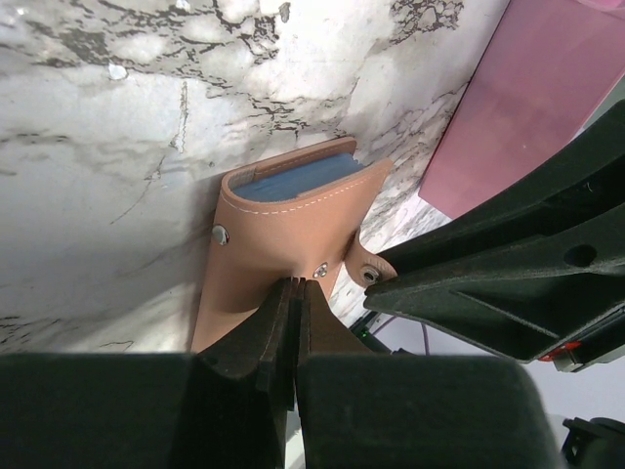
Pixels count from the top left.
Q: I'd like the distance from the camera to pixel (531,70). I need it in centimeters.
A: Approximately 22.5 centimeters.
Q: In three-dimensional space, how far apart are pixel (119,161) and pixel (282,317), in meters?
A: Approximately 0.054 meters.
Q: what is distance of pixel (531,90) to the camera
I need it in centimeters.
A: Approximately 23.0 centimeters.
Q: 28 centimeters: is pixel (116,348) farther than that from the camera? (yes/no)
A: No.
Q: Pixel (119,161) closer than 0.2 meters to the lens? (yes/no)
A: Yes.
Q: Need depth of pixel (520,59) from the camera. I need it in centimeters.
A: Approximately 22.6 centimeters.
